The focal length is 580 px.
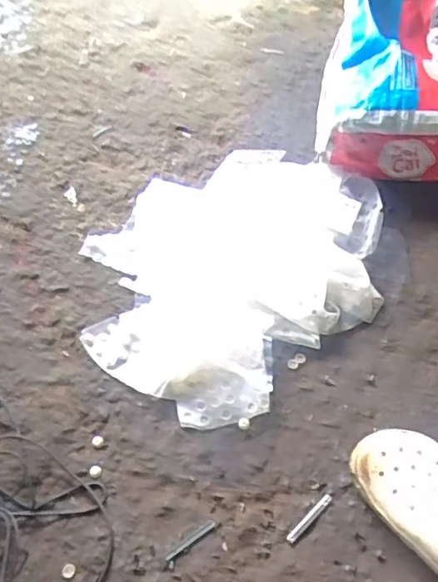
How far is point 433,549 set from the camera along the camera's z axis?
1.917 feet

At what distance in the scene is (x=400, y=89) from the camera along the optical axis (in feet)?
2.671

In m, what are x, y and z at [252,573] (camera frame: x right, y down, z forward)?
(0.037, 0.308, 0.635)

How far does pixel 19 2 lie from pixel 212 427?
1103 mm

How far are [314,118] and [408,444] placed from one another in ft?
1.923

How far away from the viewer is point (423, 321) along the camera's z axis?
2.584ft

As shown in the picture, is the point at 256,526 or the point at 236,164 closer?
the point at 256,526

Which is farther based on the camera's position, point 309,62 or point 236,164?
point 309,62

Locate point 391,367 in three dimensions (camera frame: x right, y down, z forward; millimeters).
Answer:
(224, 99, 752)

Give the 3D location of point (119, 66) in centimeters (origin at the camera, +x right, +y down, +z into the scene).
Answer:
(-19.6, -44.3, 113.4)

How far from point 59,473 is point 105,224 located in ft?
1.298

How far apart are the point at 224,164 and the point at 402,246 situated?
0.329 meters

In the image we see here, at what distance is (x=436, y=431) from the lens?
0.701 m

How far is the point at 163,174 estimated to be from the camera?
0.974 metres

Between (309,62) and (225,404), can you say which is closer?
(225,404)

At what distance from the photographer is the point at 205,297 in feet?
2.664

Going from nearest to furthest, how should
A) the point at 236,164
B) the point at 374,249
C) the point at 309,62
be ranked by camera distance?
the point at 374,249 < the point at 236,164 < the point at 309,62

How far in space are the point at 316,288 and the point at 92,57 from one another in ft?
2.335

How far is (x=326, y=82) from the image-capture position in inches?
39.20

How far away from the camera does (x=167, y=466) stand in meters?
0.704

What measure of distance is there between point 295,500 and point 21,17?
1.153 metres

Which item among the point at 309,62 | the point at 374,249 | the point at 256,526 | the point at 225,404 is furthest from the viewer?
the point at 309,62

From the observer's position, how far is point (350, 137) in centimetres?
85.6
